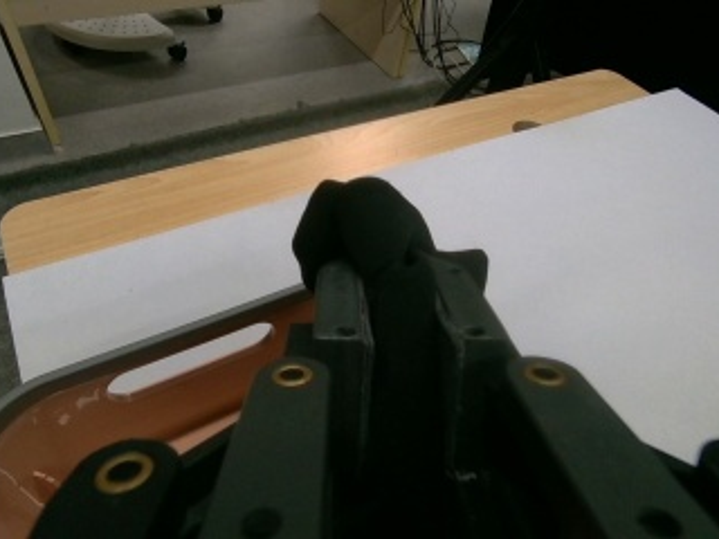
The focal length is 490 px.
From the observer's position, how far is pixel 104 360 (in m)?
0.209

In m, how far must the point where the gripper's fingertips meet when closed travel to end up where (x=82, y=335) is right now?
0.270

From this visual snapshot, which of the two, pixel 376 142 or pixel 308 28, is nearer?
pixel 376 142

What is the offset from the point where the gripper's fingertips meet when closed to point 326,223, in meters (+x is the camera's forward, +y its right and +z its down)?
(0.007, -0.013, -0.019)

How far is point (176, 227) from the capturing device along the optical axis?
1.331 ft

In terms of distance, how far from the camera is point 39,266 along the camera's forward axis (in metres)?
0.361

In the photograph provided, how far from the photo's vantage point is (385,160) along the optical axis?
0.508 metres

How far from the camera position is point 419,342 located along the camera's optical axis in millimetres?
89

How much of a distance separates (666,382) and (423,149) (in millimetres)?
313

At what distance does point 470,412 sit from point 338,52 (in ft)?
6.493

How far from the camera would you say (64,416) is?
0.697ft

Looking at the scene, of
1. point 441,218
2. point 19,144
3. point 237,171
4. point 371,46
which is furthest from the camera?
point 371,46

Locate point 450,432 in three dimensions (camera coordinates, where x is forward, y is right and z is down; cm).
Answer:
(8.1, 1.5, 2.7)

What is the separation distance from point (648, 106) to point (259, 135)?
1093 mm

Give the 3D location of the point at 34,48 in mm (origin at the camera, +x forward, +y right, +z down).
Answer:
(1583, -1091, -744)

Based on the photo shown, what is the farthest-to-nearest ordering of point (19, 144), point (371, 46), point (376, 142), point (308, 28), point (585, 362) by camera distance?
point (308, 28) → point (371, 46) → point (19, 144) → point (376, 142) → point (585, 362)

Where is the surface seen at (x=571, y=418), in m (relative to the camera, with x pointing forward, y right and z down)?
(0.063, 0.027, 0.019)

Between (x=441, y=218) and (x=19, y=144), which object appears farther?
(x=19, y=144)

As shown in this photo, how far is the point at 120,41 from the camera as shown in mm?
1531

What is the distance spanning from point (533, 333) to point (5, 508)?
329mm

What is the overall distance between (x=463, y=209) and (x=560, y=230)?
3.53 inches

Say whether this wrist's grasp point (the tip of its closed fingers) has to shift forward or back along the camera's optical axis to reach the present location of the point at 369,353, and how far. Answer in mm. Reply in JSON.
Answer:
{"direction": "back", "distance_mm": 32}

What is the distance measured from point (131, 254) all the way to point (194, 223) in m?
0.071

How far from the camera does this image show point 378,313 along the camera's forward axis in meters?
0.092

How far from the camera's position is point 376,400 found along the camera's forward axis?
8.5cm

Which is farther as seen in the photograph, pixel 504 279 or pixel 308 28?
pixel 308 28

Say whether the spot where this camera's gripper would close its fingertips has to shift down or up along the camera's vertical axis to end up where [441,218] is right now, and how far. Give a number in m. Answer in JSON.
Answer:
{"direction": "up", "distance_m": 0.052}
